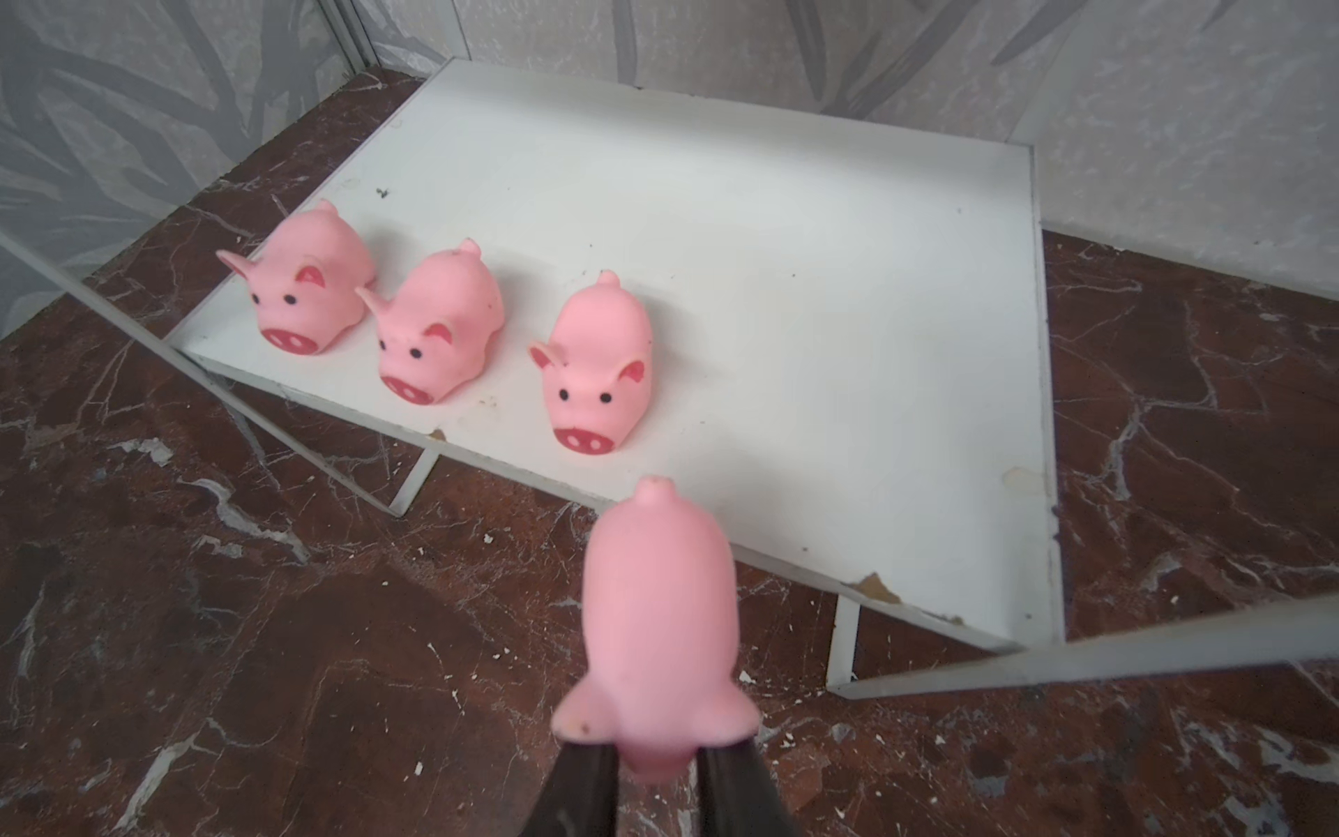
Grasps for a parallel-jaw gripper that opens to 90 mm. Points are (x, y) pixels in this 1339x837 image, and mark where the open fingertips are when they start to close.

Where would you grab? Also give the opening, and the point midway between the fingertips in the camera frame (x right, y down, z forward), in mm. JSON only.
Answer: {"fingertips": [[591, 269], [617, 516]], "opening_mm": 87, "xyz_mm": [-16, -14, 146]}

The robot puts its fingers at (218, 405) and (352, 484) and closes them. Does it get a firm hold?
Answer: No

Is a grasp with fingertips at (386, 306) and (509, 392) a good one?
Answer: Yes

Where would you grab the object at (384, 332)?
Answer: [[340, 437], [556, 271]]

